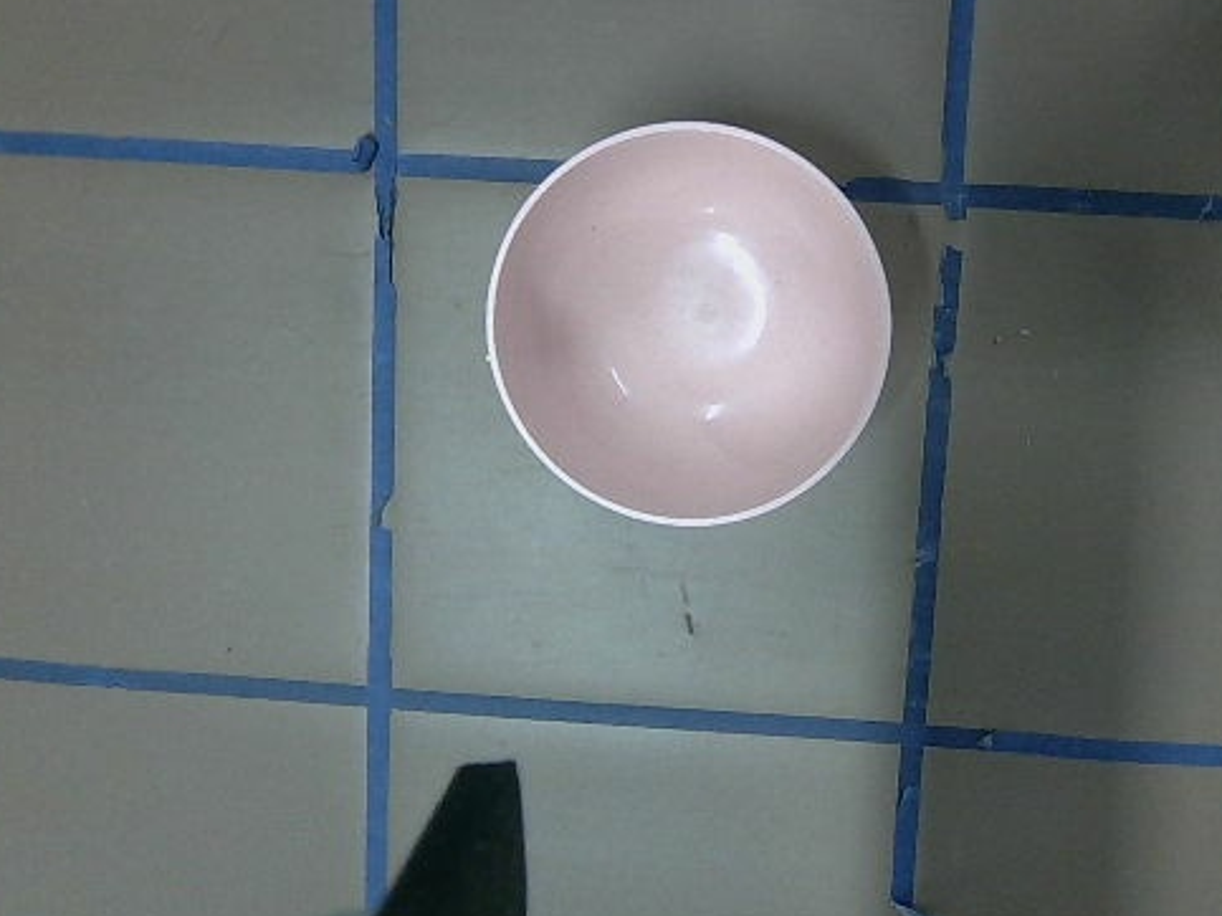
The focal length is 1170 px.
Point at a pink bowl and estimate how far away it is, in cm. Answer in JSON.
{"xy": [691, 312], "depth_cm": 48.6}
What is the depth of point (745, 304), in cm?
48.5
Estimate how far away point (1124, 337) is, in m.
0.490
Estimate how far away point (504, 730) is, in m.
0.525
